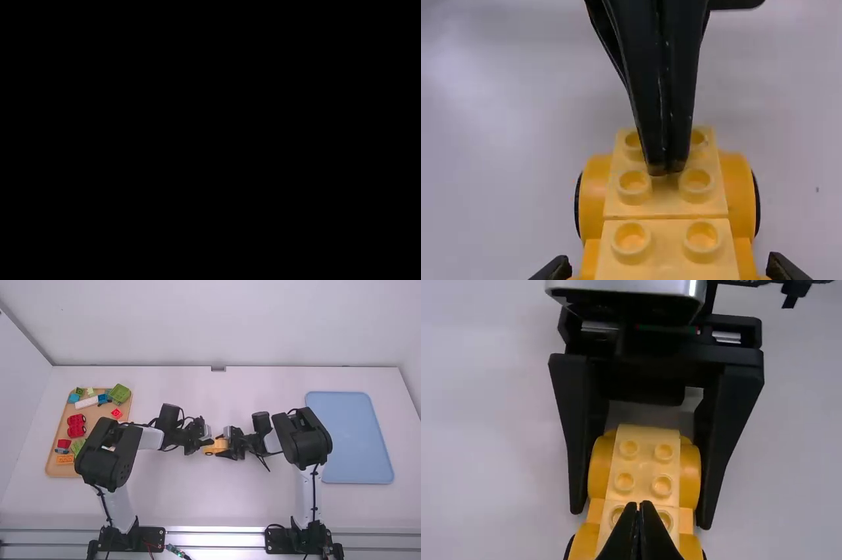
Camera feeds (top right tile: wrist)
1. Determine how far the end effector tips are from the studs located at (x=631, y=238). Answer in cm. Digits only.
2.7
